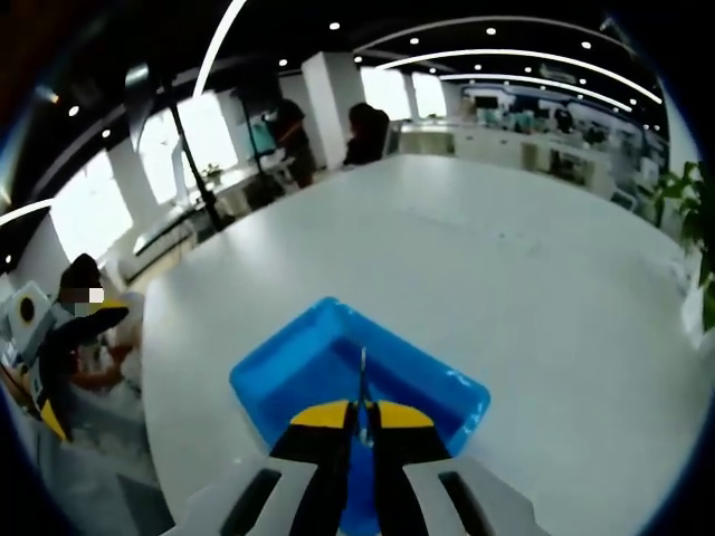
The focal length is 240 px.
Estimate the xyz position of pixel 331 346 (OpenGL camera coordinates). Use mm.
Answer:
(-30, -64, -241)

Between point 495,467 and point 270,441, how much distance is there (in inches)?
6.62

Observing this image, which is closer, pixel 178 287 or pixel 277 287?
pixel 277 287

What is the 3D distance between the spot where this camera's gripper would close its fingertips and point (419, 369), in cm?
5.8

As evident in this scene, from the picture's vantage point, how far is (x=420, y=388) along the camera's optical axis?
17.9cm

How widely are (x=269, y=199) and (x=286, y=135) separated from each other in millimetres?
693

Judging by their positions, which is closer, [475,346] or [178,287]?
[475,346]

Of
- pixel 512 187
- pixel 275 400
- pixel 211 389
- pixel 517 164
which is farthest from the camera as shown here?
pixel 517 164

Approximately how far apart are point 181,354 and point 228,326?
3.73 inches

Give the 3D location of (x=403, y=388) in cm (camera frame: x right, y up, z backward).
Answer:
(3.8, -8.8, -19.0)

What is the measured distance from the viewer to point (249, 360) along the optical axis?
185mm

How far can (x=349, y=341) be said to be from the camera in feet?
0.77

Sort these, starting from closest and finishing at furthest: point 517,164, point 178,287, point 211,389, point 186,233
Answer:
point 211,389, point 178,287, point 517,164, point 186,233

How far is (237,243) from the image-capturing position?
0.53 m

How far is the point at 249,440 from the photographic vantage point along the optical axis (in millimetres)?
172

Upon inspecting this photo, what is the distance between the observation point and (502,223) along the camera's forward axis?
37.9 cm

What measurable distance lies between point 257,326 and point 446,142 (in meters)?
3.37

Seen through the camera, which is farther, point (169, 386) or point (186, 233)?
point (186, 233)

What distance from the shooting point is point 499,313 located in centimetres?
23.4

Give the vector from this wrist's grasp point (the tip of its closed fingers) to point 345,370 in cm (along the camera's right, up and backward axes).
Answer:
(-1.8, -1.9, -9.2)

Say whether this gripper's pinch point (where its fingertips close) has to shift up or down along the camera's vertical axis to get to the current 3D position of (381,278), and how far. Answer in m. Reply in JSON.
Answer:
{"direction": "up", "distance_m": 0.072}

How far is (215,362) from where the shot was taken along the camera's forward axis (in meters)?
0.25

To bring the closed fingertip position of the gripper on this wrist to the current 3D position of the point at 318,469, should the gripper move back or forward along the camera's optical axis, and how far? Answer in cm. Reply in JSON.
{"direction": "back", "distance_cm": 7.4}

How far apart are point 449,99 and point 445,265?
636.5 cm

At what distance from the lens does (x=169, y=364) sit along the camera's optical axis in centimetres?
25.8

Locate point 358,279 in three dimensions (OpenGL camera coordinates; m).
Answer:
(-0.003, 0.009, -0.328)

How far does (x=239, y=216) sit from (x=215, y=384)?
8.784 ft
